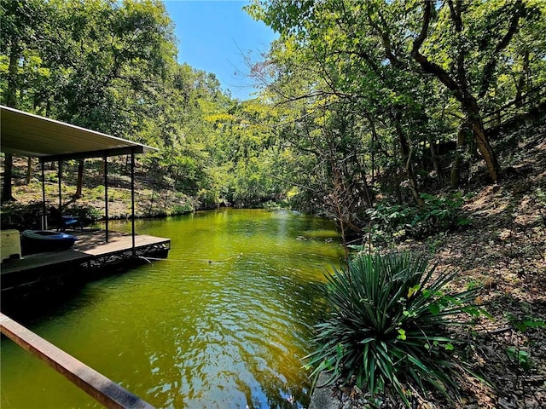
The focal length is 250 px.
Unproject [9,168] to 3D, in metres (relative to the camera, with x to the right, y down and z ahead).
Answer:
(-10.85, -1.49, 10.50)

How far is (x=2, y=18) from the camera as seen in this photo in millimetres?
8414

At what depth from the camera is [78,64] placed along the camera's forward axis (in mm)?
10086

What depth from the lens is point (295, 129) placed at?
902cm

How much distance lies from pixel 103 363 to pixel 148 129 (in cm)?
1169

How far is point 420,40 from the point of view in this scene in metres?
5.36

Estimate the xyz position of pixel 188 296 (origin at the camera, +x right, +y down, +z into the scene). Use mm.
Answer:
(-1722, 1861, 5168)

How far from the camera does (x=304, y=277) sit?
633cm

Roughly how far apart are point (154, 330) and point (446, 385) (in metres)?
3.77

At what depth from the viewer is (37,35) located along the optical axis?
9.62 m

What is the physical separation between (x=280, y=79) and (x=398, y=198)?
4944mm

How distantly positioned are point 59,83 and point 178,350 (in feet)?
35.5

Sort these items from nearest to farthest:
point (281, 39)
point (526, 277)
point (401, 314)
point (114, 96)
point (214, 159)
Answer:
point (401, 314) → point (526, 277) → point (281, 39) → point (114, 96) → point (214, 159)

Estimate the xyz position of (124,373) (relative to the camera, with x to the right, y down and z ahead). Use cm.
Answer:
(-175, 199, 299)

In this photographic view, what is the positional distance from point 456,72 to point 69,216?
12020 mm

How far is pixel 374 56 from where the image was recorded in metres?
5.76

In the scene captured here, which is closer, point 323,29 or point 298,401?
point 298,401

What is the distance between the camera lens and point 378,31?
5.59m

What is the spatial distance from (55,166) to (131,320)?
57.5 feet

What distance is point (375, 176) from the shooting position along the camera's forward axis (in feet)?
39.6

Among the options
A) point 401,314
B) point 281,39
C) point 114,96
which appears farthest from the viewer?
point 114,96

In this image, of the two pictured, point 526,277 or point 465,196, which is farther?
point 465,196

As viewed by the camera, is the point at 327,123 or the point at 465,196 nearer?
the point at 465,196
